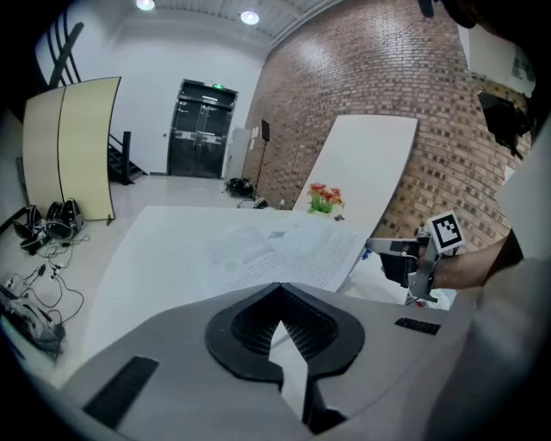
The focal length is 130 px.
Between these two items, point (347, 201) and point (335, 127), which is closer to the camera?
point (347, 201)

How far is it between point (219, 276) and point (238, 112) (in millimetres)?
5518

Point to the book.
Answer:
(283, 245)

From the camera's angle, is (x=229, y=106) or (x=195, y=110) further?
(x=229, y=106)

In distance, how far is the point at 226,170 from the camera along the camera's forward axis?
162.35 inches

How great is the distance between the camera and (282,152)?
2.263 m

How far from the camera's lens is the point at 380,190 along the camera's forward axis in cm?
84.4

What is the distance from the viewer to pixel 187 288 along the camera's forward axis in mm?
181

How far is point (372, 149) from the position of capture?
0.921 metres

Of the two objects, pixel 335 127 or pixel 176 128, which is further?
pixel 176 128

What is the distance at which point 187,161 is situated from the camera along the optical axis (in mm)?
3777

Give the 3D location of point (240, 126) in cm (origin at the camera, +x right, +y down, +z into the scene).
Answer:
(-140.1, -343.8, 411.7)

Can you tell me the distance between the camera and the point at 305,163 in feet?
5.938

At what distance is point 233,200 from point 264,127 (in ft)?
5.662

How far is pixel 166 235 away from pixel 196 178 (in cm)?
483.5

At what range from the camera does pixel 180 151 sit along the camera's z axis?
3.501 metres

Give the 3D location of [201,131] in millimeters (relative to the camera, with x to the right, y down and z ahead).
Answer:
(-2618, -3007, 3580)

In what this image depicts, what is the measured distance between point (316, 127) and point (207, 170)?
164.80 inches
